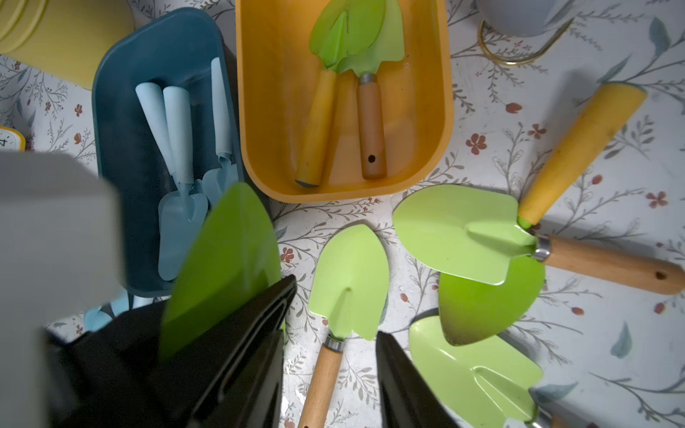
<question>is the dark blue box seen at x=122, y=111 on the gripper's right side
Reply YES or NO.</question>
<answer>NO</answer>
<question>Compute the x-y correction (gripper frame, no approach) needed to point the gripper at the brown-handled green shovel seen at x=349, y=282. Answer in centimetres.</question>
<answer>right by 1.5 cm / down by 8.0 cm</answer>
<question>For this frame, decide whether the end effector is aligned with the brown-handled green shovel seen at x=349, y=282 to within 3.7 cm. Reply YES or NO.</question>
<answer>NO</answer>
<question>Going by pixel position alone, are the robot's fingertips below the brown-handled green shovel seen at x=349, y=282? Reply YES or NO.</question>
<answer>YES</answer>
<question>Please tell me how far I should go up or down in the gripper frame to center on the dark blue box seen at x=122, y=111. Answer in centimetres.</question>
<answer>up by 5.9 cm</answer>
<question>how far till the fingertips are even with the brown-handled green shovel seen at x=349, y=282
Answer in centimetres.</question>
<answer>about 12.2 cm</answer>
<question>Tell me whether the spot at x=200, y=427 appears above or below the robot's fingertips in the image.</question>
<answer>below</answer>
